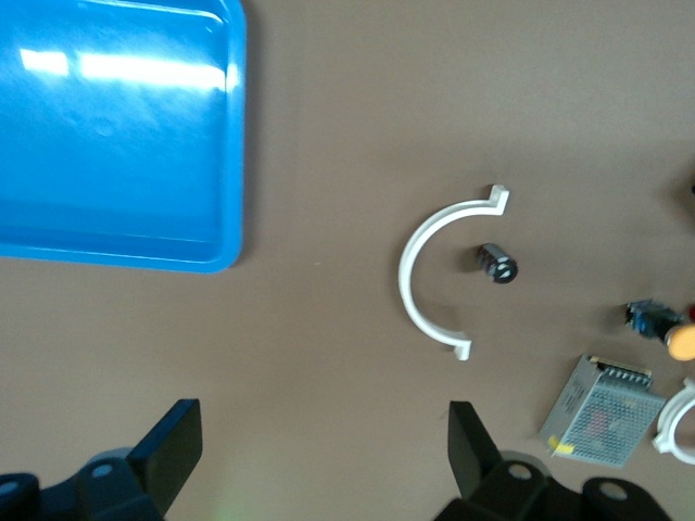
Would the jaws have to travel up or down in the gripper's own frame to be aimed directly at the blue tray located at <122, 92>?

Shift up.

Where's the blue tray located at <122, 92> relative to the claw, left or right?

I'm going with left.

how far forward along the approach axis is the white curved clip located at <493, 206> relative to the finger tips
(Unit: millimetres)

269 mm from the fingertips.

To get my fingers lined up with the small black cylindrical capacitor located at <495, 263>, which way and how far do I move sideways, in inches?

Close to 6.0 in right.

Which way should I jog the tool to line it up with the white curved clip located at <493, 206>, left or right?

I'd say right.

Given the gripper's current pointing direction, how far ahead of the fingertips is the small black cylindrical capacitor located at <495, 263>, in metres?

0.258 m from the fingertips.

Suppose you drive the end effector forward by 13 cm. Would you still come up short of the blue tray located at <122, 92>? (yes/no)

yes

